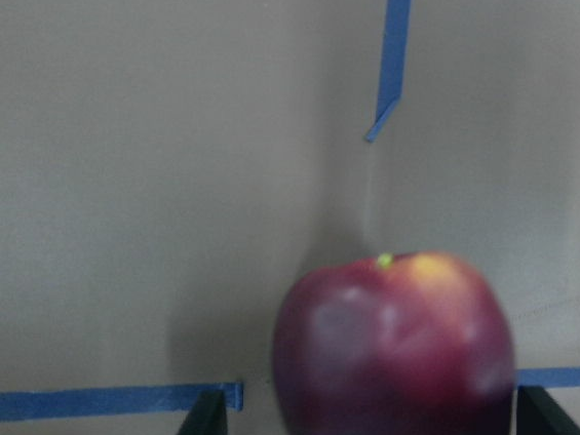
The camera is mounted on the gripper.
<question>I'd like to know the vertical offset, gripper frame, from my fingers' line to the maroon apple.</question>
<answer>up: 0.6 inches</answer>
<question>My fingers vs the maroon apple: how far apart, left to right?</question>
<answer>right: 0.3 inches</answer>
